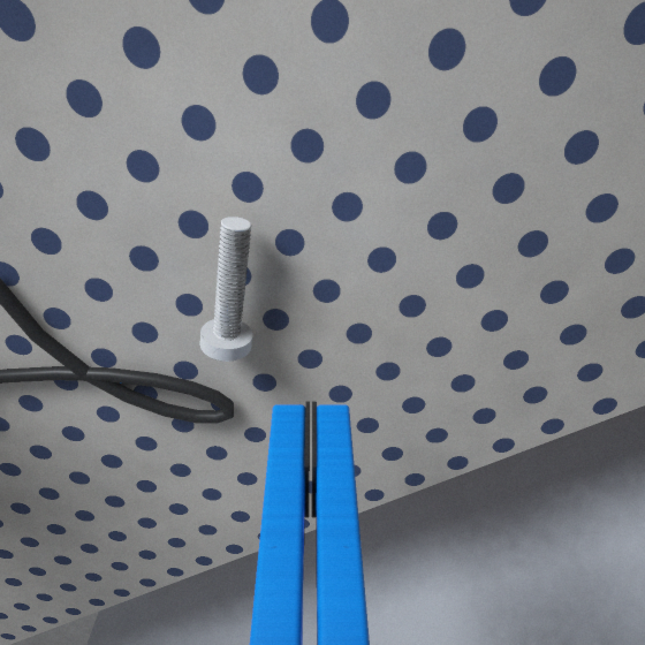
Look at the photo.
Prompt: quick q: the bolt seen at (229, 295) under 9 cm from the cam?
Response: No

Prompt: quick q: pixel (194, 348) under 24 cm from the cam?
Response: Yes

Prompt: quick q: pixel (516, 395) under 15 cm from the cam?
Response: No

